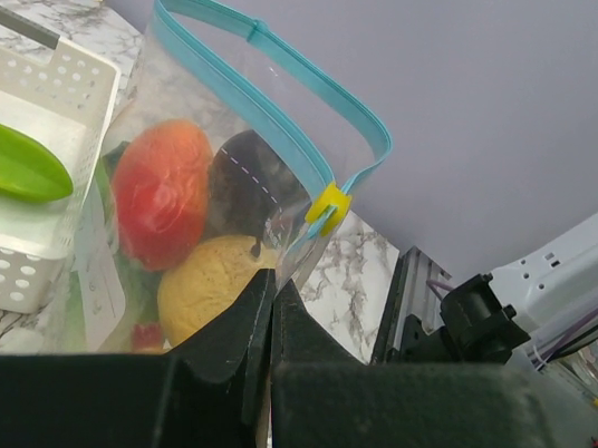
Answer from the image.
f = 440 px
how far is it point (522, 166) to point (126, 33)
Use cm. about 70.1 centimetres
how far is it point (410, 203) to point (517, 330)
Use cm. about 36.3 centimetres
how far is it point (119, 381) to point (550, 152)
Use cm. about 78.0 centimetres
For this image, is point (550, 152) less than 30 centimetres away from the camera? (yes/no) no
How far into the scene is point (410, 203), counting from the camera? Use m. about 0.788 metres
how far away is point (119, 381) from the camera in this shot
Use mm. about 33 millimetres
